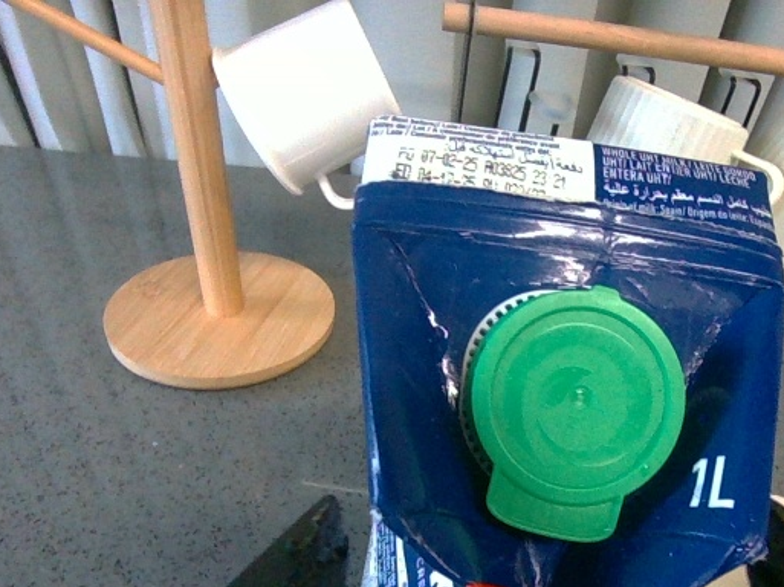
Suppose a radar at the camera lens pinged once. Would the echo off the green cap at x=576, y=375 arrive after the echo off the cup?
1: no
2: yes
1
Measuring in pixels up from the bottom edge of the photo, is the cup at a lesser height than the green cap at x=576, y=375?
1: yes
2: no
2
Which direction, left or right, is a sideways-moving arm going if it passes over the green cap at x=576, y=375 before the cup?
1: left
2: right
1
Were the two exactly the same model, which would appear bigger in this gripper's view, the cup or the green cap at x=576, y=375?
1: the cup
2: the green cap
2
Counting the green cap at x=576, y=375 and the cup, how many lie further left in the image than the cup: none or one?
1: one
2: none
2
